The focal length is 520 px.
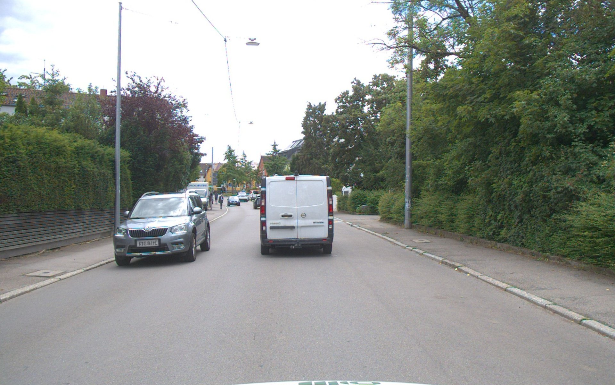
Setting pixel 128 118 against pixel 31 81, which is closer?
pixel 128 118

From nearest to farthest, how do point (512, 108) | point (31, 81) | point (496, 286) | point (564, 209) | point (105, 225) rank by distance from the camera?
point (496, 286)
point (564, 209)
point (512, 108)
point (105, 225)
point (31, 81)

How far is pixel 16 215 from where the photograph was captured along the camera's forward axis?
1203cm

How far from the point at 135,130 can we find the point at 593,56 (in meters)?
18.0

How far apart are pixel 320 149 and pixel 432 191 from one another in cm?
5388

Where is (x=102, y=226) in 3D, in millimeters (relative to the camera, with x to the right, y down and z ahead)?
(-7209, 1231, 17735)

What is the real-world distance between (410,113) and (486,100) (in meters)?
9.31

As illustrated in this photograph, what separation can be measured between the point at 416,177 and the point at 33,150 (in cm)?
1602

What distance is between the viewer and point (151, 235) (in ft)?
38.7

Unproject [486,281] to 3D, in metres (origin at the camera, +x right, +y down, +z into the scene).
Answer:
(3.17, 1.60, 9.43)

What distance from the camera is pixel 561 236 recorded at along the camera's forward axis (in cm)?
1101

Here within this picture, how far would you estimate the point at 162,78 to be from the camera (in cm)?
2373

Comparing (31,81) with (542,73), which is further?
(31,81)

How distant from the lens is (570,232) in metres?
10.7

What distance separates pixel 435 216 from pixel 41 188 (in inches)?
545

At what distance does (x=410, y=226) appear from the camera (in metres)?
23.1

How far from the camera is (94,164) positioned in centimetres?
1678

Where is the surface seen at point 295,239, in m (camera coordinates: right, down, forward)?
(-0.40, 1.13, 12.22)

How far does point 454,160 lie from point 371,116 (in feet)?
97.2

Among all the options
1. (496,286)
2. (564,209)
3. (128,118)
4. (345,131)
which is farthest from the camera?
(345,131)

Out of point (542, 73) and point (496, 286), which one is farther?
point (542, 73)

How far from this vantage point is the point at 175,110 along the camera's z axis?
2333 centimetres

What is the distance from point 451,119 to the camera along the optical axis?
16.9 metres
